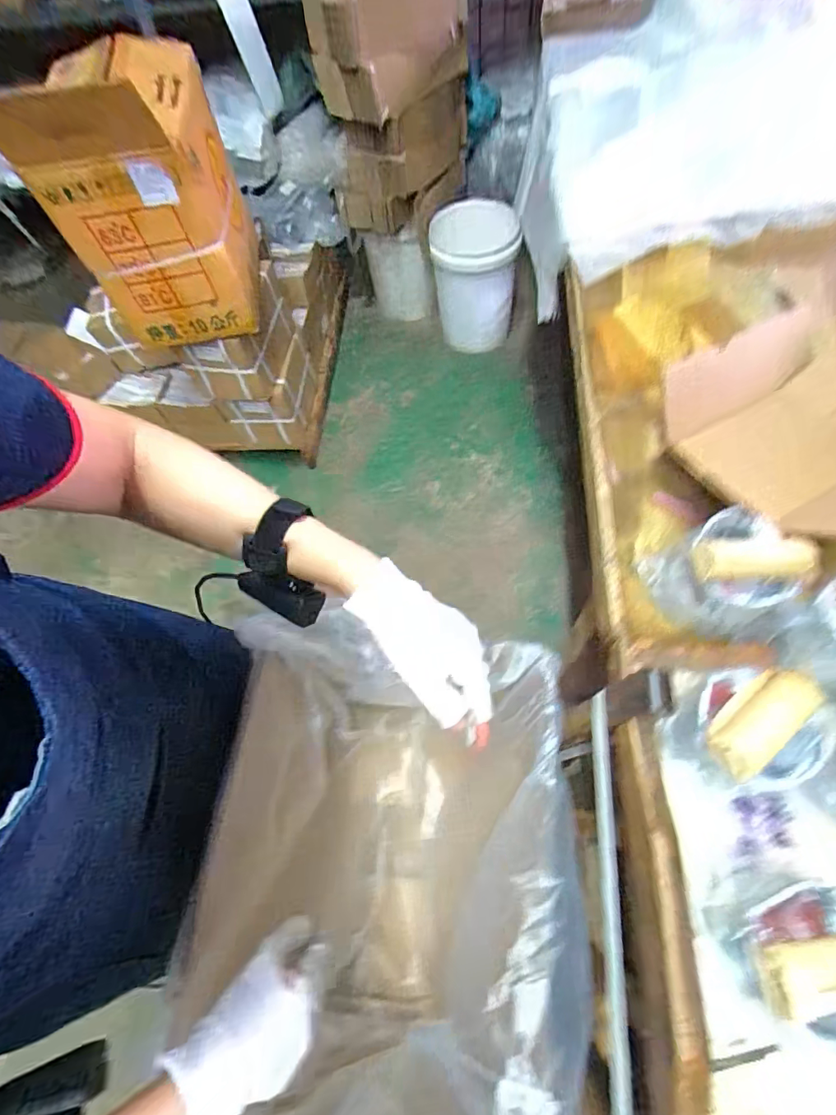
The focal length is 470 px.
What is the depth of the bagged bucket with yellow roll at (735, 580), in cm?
44.7
